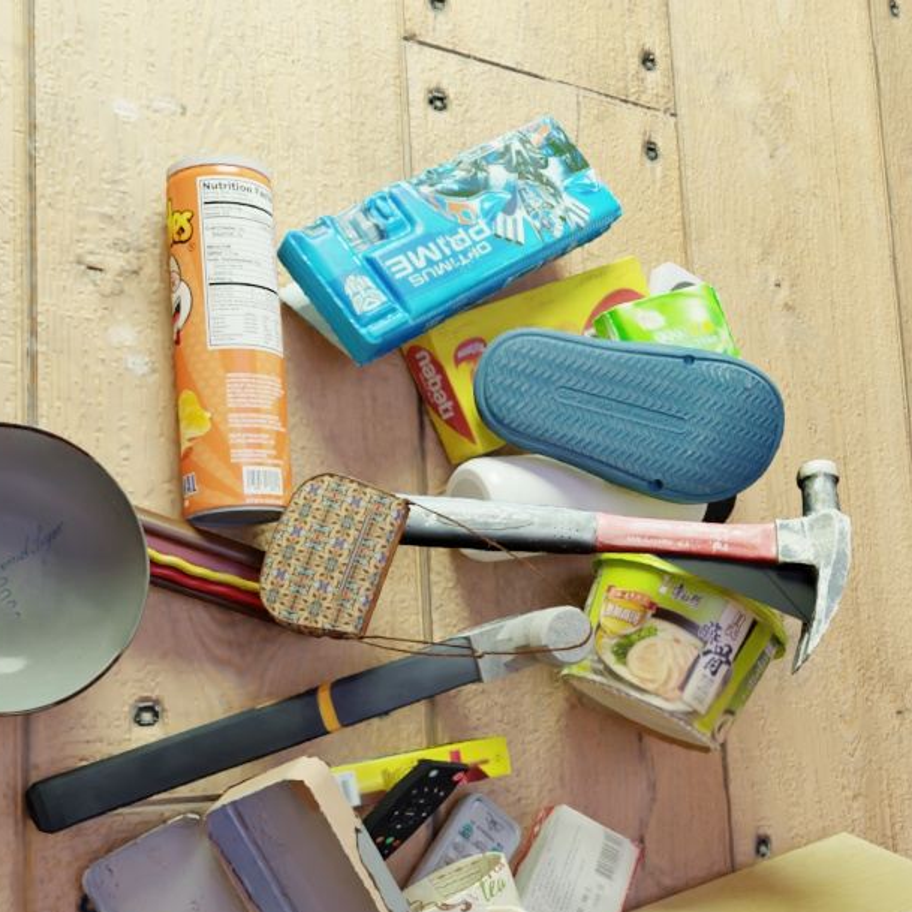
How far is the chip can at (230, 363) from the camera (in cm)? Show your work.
Edge pixels: (216, 156), (239, 527)
Actual size across the view ≈ 22.1 cm
Size in the image = √((239 - 216)² + (527 - 156)²) = 372 px
Focal length ≈ 1370 px
Depth = focal length × actual size / size in the image = 1370 × 22.1 / 372 = 81.4 cm
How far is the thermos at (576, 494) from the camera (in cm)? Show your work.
Edge pixels: (462, 553), (705, 505)
Actual size across the view ≈ 17.4 cm
Size in the image = √((705 - 462)² + (553 - 505)²) = 248 px
Depth = focal length × actual size / size in the image = 1370 × 17.4 / 248 = 96.1 cm
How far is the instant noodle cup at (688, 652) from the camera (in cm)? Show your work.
Edge pixels: (594, 561), (785, 647)
Actual size across the view ≈ 14.3 cm
Size in the image = √((785 - 594)² + (647 - 561)²) = 209 px
Depth = focal length × actual size / size in the image = 1370 × 14.3 / 209 = 93.7 cm
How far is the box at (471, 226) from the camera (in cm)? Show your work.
Edge pixels: (312, 322), (594, 169)
Actual size across the view ≈ 21.4 cm
Size in the image = √((594 - 312)² + (322 - 169)²) = 321 px
Depth = focal length × actual size / size in the image = 1370 × 21.4 / 321 = 91.3 cm
